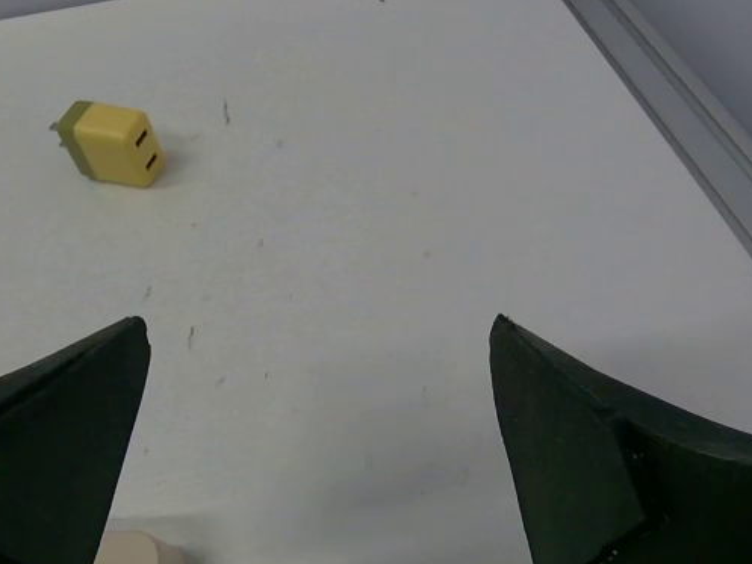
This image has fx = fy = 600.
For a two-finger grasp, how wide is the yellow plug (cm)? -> approx. 5.5 centimeters
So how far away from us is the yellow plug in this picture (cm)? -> approx. 31.8 centimeters
